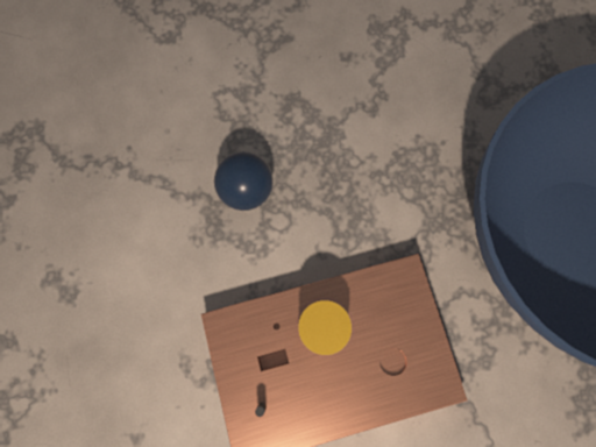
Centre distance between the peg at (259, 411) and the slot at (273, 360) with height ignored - 28mm
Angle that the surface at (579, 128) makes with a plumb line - 42°
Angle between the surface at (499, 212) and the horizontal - 37°
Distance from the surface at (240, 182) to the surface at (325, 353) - 116mm
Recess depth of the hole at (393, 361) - 3mm
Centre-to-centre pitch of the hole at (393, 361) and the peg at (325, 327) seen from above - 48mm
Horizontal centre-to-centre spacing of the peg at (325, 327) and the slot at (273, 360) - 37mm
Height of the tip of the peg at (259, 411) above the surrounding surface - 18mm
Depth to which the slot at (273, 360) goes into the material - 14mm
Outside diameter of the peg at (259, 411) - 6mm
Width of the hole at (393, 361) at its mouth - 17mm
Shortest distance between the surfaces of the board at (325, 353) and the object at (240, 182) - 58mm
